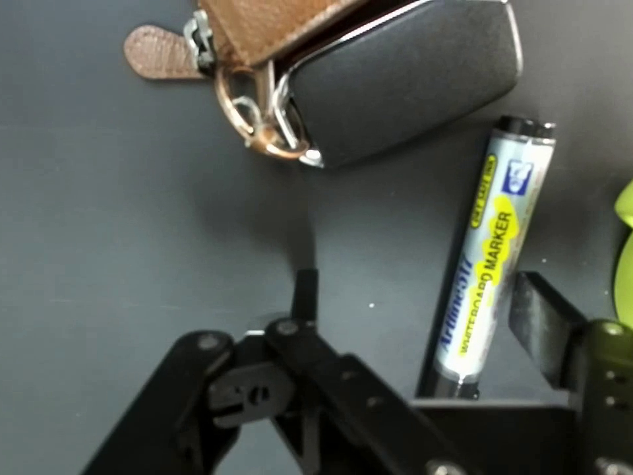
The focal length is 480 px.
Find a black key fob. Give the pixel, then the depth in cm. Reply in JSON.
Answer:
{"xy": [408, 79], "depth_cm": 13.8}

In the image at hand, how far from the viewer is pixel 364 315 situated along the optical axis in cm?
18.4

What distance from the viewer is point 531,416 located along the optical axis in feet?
0.301

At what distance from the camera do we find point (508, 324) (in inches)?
6.62

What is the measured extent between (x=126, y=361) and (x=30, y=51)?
11.3cm

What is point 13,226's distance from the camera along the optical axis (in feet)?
0.563

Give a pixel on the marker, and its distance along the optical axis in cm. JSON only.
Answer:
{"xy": [490, 257], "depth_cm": 15.5}

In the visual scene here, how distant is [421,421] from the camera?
0.258ft

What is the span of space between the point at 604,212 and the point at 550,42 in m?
0.063

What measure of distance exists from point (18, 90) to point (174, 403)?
0.120 metres

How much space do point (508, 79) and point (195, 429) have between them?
0.123 m

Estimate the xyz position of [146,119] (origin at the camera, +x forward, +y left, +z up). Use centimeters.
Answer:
(15.9, 5.5, 3.8)

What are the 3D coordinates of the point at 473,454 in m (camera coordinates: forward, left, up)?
(0.081, -0.027, -0.037)

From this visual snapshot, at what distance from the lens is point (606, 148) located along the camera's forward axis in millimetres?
162

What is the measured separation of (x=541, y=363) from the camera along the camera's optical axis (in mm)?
142

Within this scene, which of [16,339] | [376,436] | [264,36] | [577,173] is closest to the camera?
[376,436]

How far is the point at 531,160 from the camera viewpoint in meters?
0.143

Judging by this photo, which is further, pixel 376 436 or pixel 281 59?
pixel 281 59
